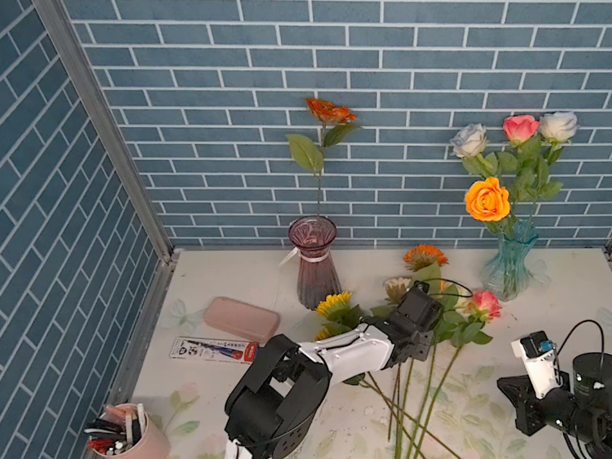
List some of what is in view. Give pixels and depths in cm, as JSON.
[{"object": "pink rose tall", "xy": [526, 166], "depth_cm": 97.0}, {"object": "orange yellow rose", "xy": [486, 200], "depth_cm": 82.7}, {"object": "pink pen cup", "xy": [132, 440], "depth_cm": 82.3}, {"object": "pink rose small", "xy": [485, 306], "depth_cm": 107.2}, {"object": "purple glass vase", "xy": [314, 234], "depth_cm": 101.1}, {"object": "blue glass vase", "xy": [507, 274], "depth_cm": 108.3}]
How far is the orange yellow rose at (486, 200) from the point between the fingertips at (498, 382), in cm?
31.4
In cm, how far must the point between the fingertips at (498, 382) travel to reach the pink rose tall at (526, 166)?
45.6
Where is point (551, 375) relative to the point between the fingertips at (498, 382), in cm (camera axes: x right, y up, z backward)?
4.9, 3.1, 10.5
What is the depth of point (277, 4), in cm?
82.2
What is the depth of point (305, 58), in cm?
89.1
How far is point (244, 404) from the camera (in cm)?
57.6
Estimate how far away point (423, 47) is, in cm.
87.7
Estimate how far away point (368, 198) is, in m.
1.146
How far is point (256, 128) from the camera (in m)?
1.004
